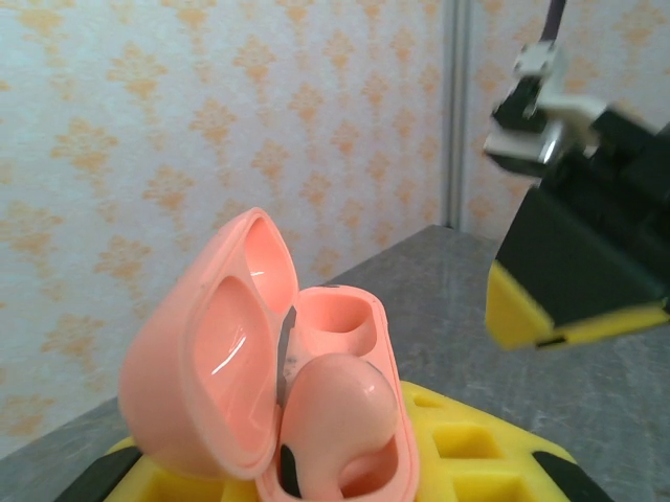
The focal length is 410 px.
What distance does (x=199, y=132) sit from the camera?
1.571ft

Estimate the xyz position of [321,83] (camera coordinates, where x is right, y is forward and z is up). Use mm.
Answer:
(-11, 578, 238)

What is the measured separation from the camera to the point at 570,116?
19.3 centimetres

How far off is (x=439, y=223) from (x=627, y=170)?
74.5cm

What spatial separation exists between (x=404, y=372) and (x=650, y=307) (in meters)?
0.37

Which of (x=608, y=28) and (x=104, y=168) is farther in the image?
(x=608, y=28)

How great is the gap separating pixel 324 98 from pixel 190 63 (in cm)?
20.1

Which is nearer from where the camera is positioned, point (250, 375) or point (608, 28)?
point (250, 375)

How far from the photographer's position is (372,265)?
72.7 cm

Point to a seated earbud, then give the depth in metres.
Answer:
(340, 413), 0.058 metres

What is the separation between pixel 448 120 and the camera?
787 mm

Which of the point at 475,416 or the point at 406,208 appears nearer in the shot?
the point at 475,416

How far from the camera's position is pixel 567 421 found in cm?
40.0

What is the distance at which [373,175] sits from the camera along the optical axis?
70.2 centimetres

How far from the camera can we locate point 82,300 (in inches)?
17.28

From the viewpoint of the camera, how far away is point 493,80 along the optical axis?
72.4cm

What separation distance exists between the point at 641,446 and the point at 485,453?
0.42 meters

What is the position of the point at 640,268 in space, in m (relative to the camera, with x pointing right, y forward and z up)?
(0.107, 0.141, -0.006)
